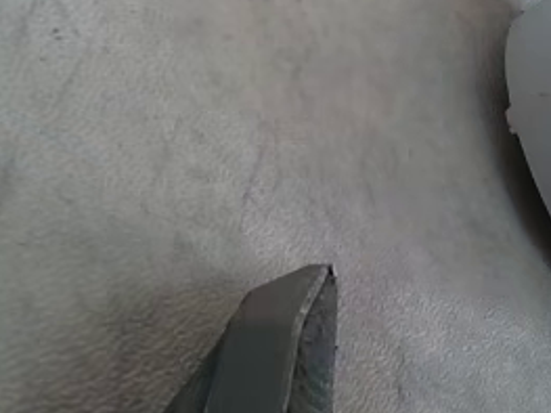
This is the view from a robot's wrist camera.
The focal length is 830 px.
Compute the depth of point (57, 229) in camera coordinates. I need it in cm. The camera sees point (57, 229) at a depth of 9.1 centimeters.
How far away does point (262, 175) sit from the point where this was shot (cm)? Along the camera's viewing axis, point (262, 175) is 11.5 centimeters out.
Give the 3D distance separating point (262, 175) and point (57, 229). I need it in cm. Point (57, 229) lies at a distance from point (262, 175) of about 3.3 centimeters.
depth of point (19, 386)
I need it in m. Point (19, 386) lies at roughly 0.083 meters from the camera.
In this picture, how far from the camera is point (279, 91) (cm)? From where the picture was taken, point (279, 91) is about 12.7 centimeters away.
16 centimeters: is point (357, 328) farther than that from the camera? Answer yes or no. no
